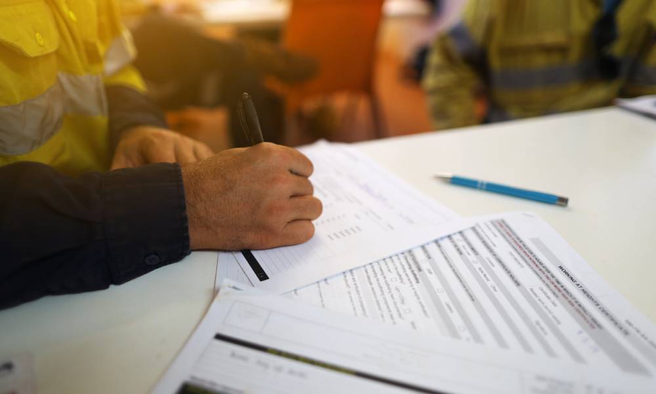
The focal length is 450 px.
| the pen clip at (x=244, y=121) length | 1.7 in |
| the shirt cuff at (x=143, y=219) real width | 2.8 in |
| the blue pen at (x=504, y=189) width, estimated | 0.3 in |
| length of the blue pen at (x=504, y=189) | 5.8 in |
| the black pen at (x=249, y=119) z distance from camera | 16.8 in |
